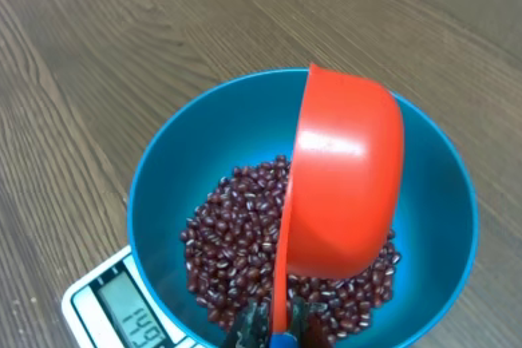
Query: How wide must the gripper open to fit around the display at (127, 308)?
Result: 0.8 inches.
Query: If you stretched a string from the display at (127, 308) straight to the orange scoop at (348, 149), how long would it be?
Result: 8.2 inches.
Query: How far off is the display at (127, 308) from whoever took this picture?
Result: 10.4 inches.
